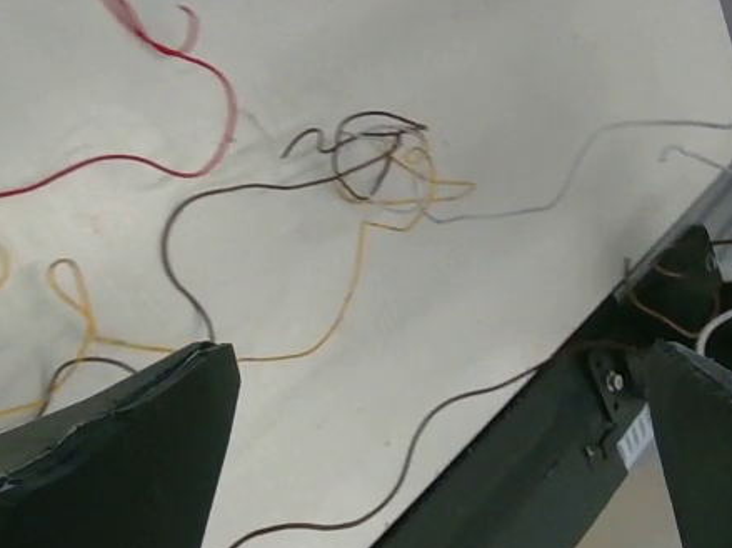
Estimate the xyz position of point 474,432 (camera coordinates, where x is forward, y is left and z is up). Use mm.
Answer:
(460, -70, -102)

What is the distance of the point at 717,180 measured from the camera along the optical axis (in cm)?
63.2

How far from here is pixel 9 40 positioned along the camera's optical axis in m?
0.315

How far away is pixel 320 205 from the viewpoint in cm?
39.9

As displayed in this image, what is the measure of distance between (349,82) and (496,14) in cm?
13.1

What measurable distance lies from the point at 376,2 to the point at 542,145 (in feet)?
0.513

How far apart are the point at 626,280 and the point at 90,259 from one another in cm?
38.9

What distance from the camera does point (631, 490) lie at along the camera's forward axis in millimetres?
555

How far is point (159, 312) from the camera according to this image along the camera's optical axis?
35.0cm

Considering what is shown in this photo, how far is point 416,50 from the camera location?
0.434 meters

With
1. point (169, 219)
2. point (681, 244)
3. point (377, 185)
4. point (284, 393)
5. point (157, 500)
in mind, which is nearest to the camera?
point (157, 500)

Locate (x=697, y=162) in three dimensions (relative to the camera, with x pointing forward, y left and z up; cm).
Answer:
(61.1, -29.4, 9.9)

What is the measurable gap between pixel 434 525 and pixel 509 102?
278 millimetres

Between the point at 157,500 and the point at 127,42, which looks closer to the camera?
the point at 157,500

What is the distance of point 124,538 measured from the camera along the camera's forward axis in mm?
104

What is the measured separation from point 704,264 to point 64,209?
50.2cm

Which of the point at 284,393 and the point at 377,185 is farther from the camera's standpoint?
the point at 377,185

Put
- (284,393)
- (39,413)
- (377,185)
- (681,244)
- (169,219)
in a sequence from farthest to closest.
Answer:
(681,244) > (377,185) > (284,393) > (169,219) > (39,413)

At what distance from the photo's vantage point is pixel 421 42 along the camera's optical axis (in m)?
0.436

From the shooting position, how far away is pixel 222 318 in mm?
367

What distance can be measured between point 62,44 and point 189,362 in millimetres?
247

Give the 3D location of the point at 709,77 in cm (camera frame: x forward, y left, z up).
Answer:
(62.3, -31.1, 17.9)

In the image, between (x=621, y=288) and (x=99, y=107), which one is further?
(x=621, y=288)
